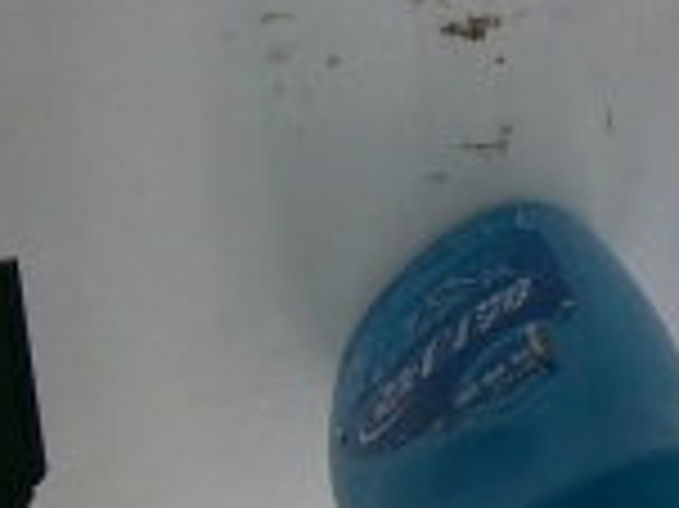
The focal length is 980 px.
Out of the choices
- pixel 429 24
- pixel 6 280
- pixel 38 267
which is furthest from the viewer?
pixel 38 267

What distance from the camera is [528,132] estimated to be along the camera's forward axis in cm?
27.8

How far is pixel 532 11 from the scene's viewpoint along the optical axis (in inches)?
10.59

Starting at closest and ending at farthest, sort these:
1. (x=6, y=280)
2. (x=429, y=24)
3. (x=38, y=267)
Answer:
(x=6, y=280), (x=429, y=24), (x=38, y=267)

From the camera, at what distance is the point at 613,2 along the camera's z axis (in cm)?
26.7

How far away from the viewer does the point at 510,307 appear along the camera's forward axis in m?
0.208

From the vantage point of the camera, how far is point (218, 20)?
274mm

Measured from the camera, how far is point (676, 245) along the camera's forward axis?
0.285 meters

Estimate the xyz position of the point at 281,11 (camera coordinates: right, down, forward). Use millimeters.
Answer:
(-16, -68, 272)

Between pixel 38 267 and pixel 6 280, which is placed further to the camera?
pixel 38 267

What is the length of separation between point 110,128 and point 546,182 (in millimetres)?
127

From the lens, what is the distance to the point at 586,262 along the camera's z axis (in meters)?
0.234

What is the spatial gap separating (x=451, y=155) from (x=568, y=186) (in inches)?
1.39

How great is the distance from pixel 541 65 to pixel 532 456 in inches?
5.99

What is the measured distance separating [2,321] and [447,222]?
7.96 inches

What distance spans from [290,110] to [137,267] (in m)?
0.066

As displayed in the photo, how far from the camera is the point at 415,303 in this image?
9.77 inches

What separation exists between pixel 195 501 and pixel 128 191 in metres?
0.102

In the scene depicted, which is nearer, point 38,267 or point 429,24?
point 429,24

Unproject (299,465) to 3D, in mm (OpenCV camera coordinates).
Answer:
(-12, 66, 309)

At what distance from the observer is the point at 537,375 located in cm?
17.6

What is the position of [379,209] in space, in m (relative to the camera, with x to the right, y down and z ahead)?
(0.012, -0.013, 0.286)
